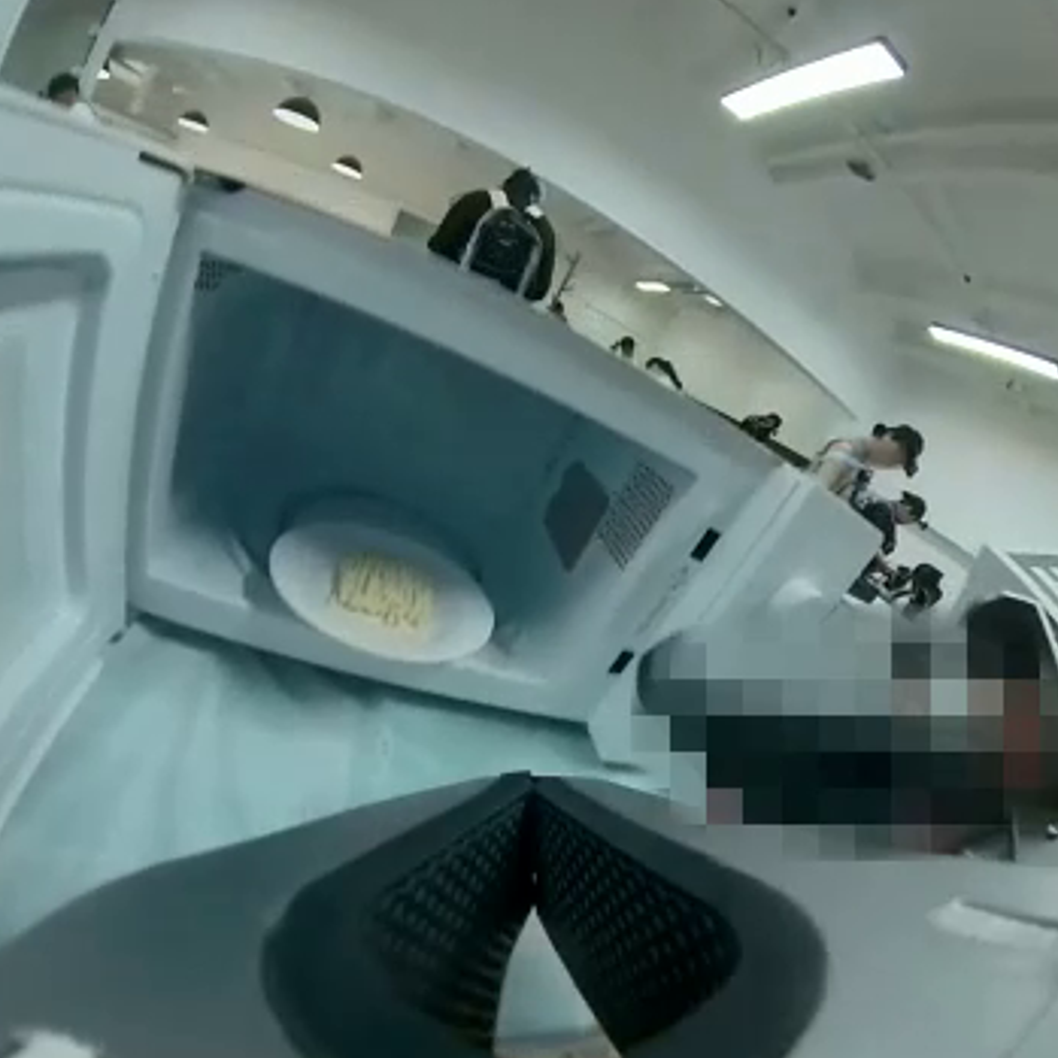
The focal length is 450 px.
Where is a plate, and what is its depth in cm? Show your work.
Location: (359, 571)
Endpoints: (282, 534), (488, 637)
Apparent size = sqrt((488 - 282)^2 + (637 - 534)^2) = 230 px
Actual size: about 15.5 cm
Distance from the camera = focal length * actual size / apparent size = 450 * 15.5 / 230 = 30.3 cm
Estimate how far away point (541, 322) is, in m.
0.19
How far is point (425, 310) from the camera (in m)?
0.18
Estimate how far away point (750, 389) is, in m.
4.82
